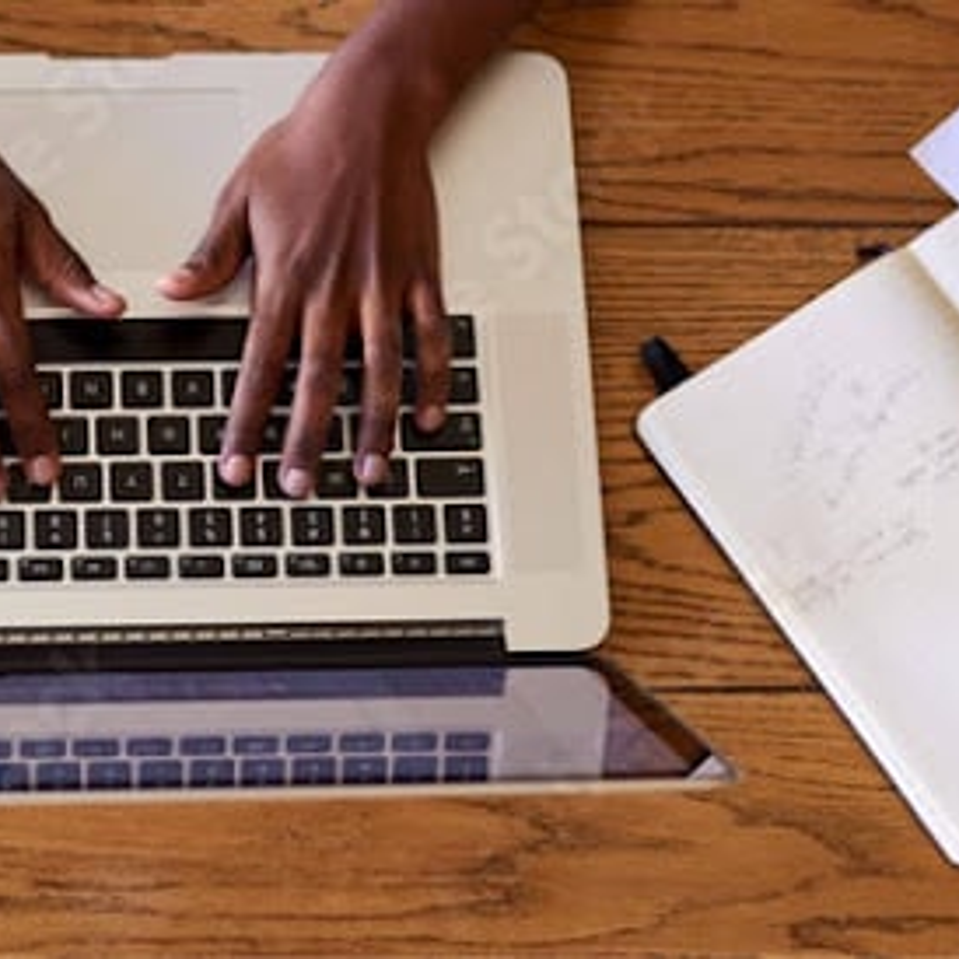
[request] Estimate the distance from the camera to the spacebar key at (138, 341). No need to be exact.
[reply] 1202 millimeters
